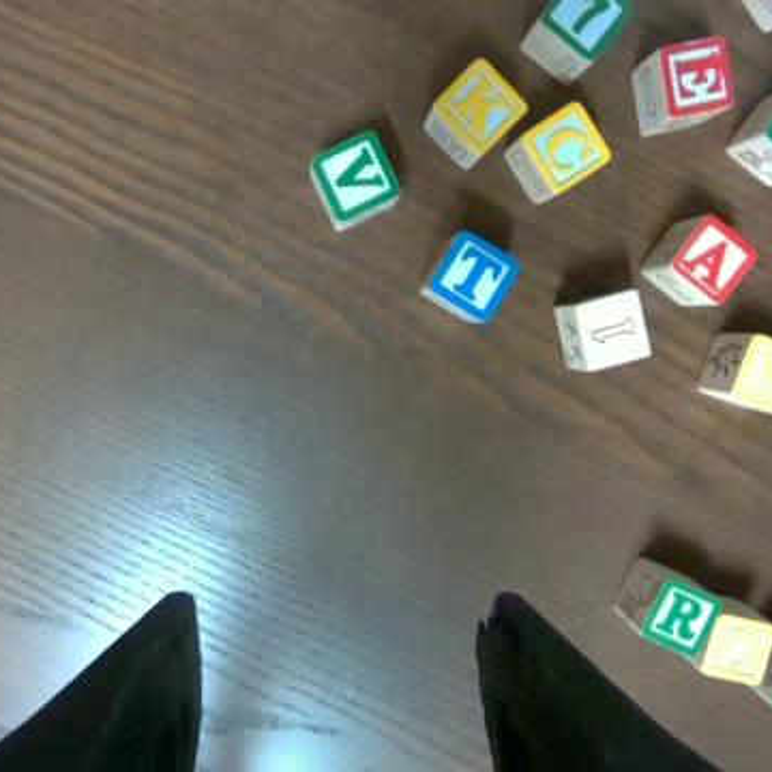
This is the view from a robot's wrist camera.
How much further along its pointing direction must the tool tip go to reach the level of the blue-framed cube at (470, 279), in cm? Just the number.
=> 21.8
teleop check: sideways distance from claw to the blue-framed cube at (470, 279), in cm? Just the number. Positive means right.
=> 5.8
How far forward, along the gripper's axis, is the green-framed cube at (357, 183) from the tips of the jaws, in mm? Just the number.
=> 232
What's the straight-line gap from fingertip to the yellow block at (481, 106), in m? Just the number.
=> 0.257
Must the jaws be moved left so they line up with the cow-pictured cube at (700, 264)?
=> No.
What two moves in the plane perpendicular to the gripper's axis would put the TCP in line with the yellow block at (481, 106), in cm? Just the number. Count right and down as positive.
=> [6.2, -5.0]
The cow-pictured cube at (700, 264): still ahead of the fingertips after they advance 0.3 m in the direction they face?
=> No.
